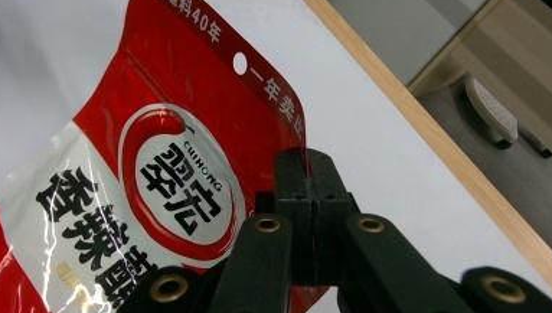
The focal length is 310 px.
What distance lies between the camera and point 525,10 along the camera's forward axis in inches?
42.28

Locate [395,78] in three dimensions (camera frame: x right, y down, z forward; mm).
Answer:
(184, -120, 482)

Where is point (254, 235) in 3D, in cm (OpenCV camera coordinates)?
(-0.5, 1.7, 6.6)

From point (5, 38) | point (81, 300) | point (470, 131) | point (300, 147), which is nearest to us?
point (300, 147)

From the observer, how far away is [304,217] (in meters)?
0.079

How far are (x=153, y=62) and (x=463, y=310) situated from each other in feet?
0.513

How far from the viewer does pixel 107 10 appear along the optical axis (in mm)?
319

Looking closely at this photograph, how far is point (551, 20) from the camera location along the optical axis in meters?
1.035

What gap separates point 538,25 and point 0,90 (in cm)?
143.2

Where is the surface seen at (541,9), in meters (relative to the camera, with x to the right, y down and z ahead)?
(0.883, -0.490, 1.045)

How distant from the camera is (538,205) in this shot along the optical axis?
1.469m

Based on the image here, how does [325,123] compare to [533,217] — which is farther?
[533,217]

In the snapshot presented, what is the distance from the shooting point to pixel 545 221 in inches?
55.83

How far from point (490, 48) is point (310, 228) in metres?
1.429

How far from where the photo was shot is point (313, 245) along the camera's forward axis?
8.0 centimetres

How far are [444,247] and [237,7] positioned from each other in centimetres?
36.6

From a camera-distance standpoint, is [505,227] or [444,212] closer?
[444,212]

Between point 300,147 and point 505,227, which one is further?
point 505,227

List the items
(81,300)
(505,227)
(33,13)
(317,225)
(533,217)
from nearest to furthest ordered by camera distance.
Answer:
(317,225) → (81,300) → (33,13) → (505,227) → (533,217)

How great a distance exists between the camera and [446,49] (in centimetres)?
128.2

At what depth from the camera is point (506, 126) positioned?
1574 millimetres

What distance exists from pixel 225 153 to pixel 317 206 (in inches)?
2.93

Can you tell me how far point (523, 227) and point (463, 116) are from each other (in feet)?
4.867
